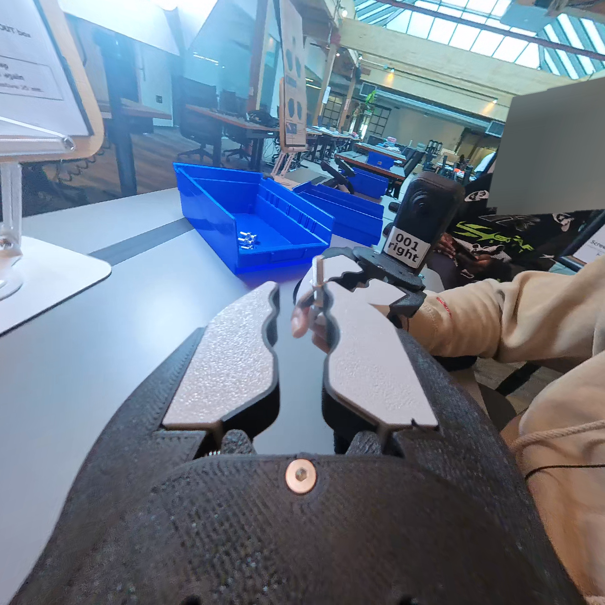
Q1. Let me know the depth of point 600,483. A rough figure will do.
A1. Around 0.2 metres.

Q2. depth from camera for point 599,2
A rough figure will do.
A2. 3.2 metres or so.

Q3. Based on this photo, what's the distance between the grey table at 98,343 and point 104,91? A rough figure will do.
A3. Roughly 4.3 metres in a straight line.

Q4. what depth is point 445,213 at
A rough figure will do.
A4. About 0.2 metres.

Q5. In this photo, does the grey table at 98,343 lie less than 0.2 metres from the point the shot was taken from? Yes or no?
A5. no

